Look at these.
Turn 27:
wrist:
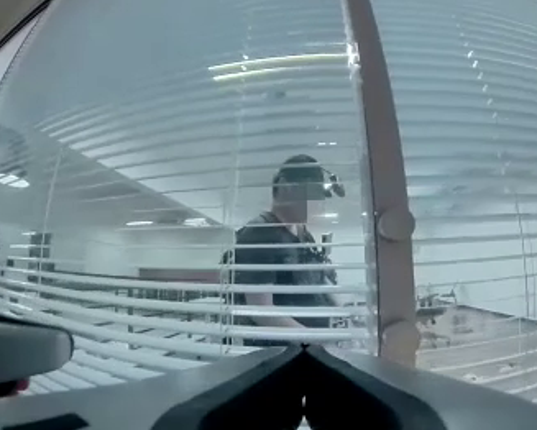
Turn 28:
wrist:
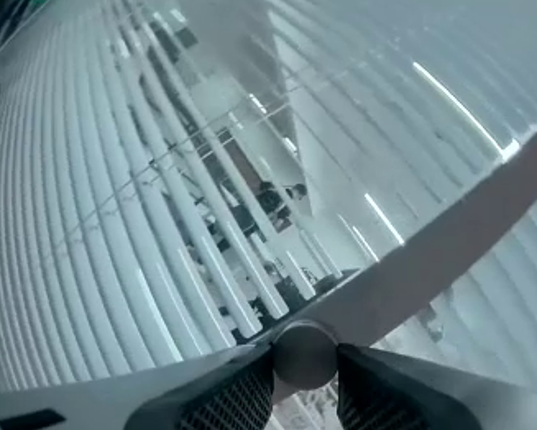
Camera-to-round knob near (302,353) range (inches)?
About 4.1 inches.
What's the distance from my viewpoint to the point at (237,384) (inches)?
About 3.1 inches.
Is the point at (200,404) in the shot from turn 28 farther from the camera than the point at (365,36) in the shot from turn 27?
No.
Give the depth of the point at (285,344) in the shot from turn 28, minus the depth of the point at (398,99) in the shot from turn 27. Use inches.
-4.9 inches.
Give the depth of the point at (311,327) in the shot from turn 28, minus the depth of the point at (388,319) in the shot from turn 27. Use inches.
-3.2 inches.
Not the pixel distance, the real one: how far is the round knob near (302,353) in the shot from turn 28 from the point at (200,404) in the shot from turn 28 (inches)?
About 2.3 inches.
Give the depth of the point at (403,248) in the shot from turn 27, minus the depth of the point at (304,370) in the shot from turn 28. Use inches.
3.5 inches.
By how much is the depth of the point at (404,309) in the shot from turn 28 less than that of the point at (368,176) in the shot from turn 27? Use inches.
4.6 inches.
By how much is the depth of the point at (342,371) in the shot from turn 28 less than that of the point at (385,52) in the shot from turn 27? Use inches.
6.0 inches.
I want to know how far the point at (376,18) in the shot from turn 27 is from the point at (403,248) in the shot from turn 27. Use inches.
About 11.8 inches.
